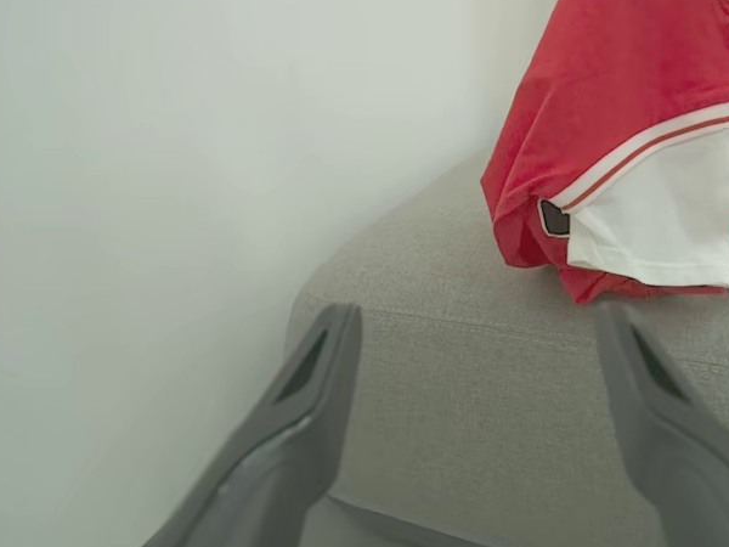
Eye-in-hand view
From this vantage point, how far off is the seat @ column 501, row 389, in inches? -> 18.8 in
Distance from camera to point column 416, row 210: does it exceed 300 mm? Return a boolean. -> True
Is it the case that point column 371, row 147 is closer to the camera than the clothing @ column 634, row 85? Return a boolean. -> False
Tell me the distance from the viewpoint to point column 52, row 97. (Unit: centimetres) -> 61.0 cm
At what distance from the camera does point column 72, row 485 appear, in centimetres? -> 67.9 cm
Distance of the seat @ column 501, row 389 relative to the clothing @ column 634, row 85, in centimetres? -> 25.9 cm
